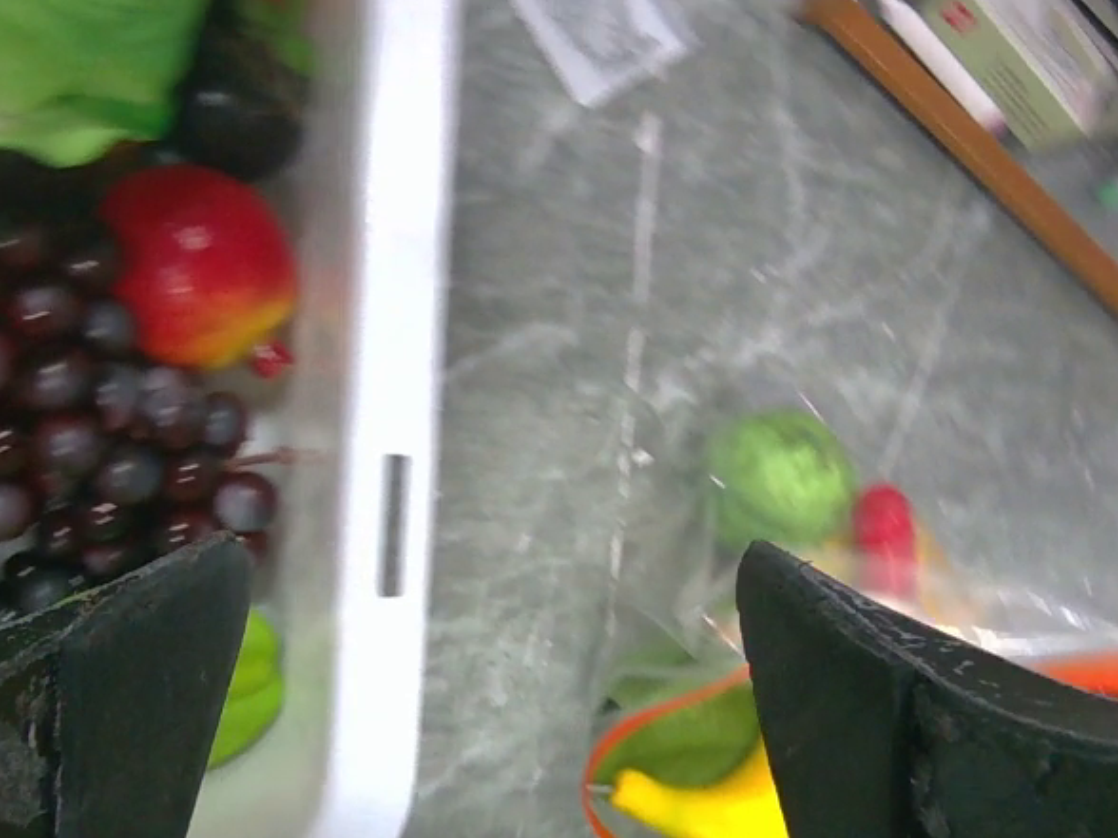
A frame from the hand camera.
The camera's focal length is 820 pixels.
Q: Any idea how wide the glossy red apple located at (208, 261) is (centimetres)?
A: 6.1
